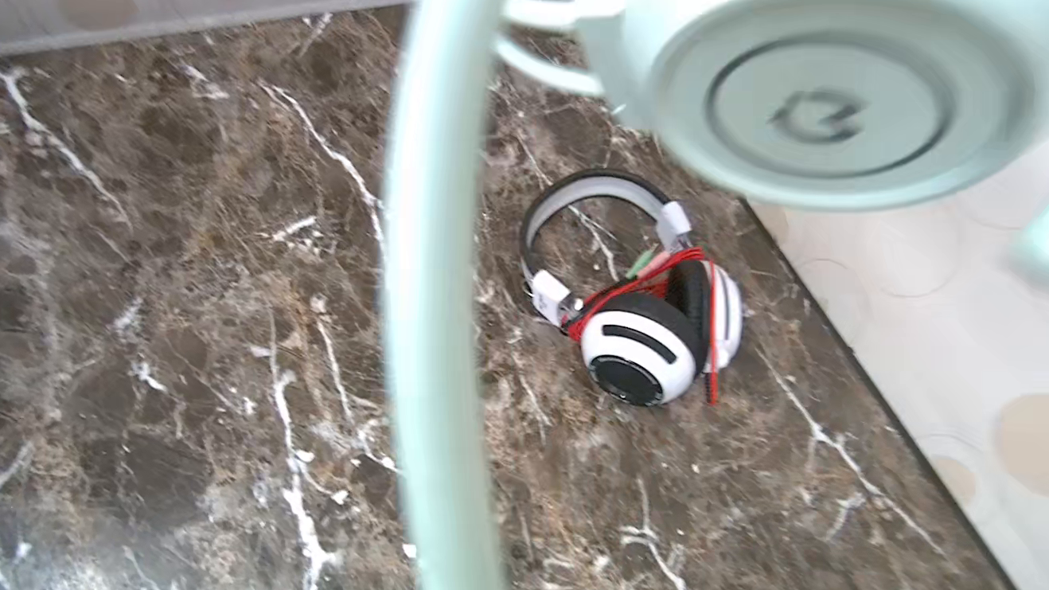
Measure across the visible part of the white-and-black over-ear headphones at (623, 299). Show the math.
Physical size ≈ 13.9 cm
Opposite edges: (572, 337), (695, 247)
Apparent size = sqrt((695 - 572)^2 + (337 - 247)^2) = 152 px
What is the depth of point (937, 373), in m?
0.565
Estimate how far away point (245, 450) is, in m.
0.385
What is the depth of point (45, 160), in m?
0.421
